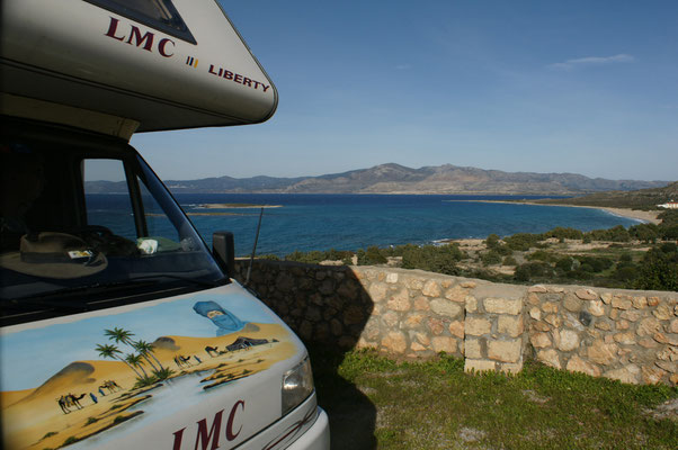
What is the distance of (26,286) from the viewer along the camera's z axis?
7.04ft

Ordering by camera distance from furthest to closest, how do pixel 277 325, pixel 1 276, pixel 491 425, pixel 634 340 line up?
pixel 634 340, pixel 491 425, pixel 277 325, pixel 1 276

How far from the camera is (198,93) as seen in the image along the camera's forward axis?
295cm

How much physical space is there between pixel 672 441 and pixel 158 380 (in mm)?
4141

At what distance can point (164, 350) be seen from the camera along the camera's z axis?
6.79ft

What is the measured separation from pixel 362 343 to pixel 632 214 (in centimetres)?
8595

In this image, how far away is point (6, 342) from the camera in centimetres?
179

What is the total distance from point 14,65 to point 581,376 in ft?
18.8

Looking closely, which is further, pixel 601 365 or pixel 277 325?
pixel 601 365

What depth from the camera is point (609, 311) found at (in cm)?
496

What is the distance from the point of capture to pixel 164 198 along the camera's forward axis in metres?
3.30

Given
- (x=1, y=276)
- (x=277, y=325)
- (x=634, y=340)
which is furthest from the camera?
(x=634, y=340)

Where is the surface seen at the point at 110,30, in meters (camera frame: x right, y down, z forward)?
(-1.23, -1.05, 2.38)

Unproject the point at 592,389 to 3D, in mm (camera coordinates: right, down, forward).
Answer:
(2691, 1748, 4660)

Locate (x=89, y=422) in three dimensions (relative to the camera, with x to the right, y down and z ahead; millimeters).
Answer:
(-943, 747, 1663)

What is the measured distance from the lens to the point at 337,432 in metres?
4.14

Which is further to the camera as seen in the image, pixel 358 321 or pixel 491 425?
pixel 358 321

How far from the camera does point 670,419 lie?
400 cm

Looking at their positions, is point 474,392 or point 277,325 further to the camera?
point 474,392

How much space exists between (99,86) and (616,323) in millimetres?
5430

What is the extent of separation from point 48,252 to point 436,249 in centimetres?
2789

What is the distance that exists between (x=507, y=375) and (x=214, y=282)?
381 centimetres

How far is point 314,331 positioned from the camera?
651 cm
